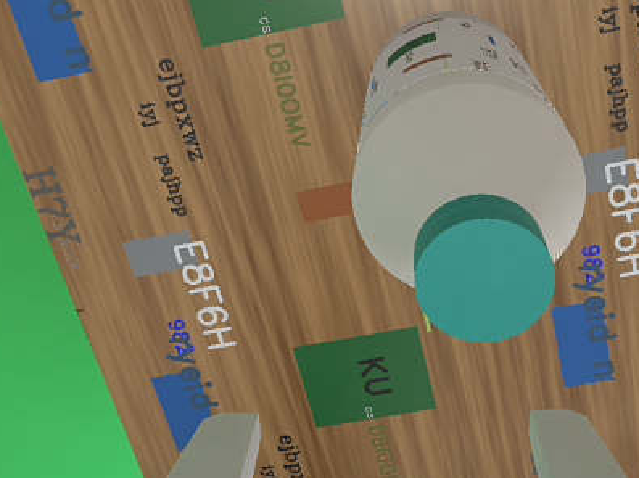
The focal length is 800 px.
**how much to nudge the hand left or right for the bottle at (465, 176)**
right by 0.7 inches

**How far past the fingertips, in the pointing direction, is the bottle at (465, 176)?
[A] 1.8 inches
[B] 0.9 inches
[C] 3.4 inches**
C

